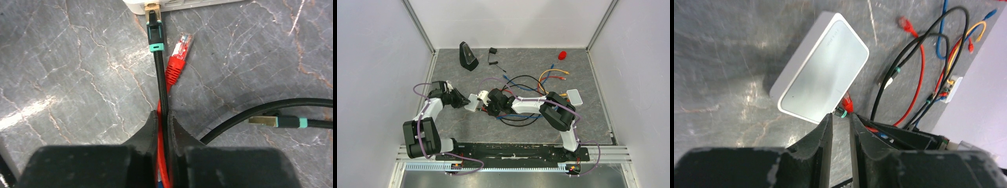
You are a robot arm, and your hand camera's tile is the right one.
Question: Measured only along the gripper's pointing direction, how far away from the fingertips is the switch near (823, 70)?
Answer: 1.7 inches.

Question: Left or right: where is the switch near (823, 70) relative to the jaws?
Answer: Left.

